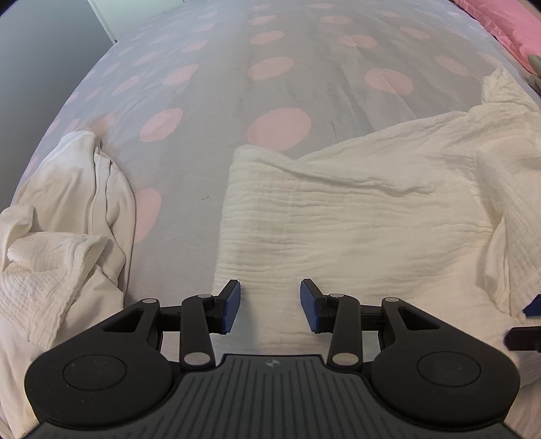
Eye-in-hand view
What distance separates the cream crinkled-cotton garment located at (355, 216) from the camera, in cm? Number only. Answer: 18.0
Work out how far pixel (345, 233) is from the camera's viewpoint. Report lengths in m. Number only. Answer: 0.175
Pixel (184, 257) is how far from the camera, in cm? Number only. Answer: 22.2
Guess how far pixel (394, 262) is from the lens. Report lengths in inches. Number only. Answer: 6.1
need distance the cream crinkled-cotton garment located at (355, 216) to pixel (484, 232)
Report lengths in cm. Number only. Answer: 11.9
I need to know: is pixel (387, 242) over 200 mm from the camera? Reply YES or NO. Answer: NO
